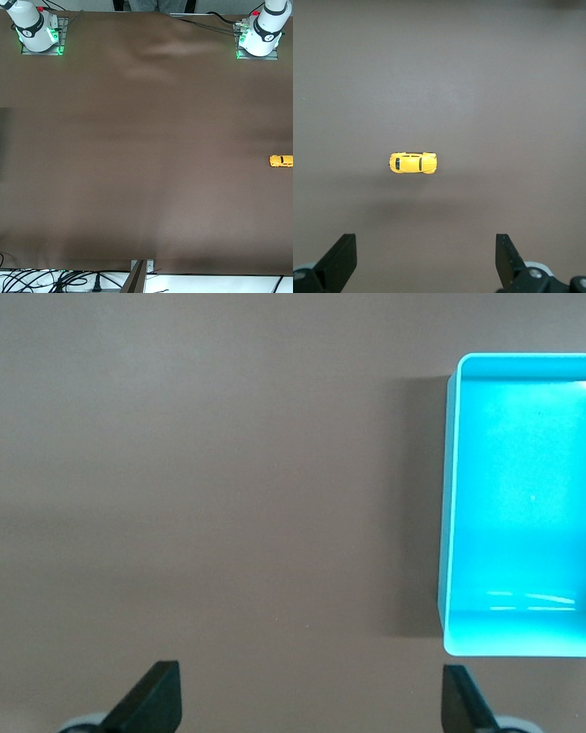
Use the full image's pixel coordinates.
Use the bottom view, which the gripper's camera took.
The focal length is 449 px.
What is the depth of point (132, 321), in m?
0.54
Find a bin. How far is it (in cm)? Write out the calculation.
Position in the image: (449, 522)
Endpoints: (566, 656), (577, 353)
Size in pixels = √((577 - 566)² + (656 - 353)²) = 303 px
Physical size ≈ 32.1 cm
Distance = focal length × physical size / size in pixels = 449 × 32.1 / 303 = 47.6 cm
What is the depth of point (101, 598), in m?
0.60
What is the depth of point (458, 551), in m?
0.58
